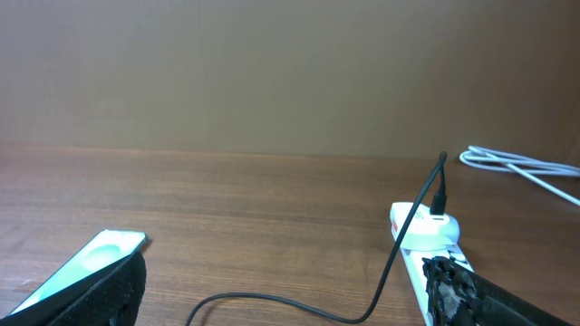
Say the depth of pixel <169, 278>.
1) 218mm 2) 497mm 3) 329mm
3) 329mm
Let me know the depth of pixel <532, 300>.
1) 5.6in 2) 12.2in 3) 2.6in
2) 12.2in
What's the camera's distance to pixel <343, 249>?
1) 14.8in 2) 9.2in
1) 14.8in
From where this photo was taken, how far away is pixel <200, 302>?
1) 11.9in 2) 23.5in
1) 11.9in
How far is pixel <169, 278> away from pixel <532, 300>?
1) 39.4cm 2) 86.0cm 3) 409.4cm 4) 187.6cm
1) 39.4cm
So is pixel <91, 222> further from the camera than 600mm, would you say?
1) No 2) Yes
1) No
